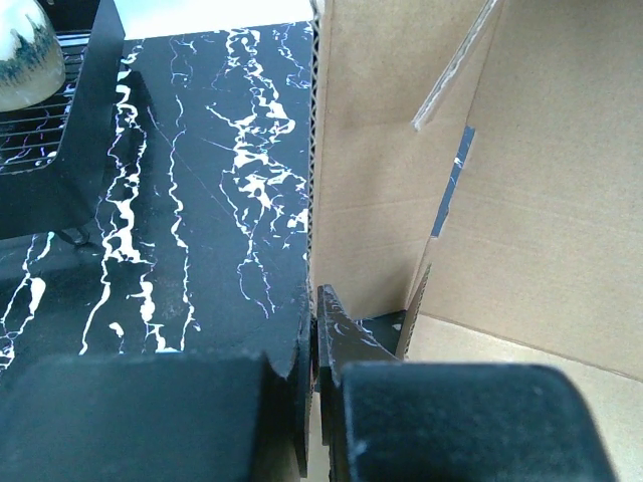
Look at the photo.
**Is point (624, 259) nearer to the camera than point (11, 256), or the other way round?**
point (624, 259)

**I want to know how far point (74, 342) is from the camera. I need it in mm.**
about 225 mm

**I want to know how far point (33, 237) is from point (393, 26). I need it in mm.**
about 280 mm

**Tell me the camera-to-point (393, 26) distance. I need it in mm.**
about 116 mm

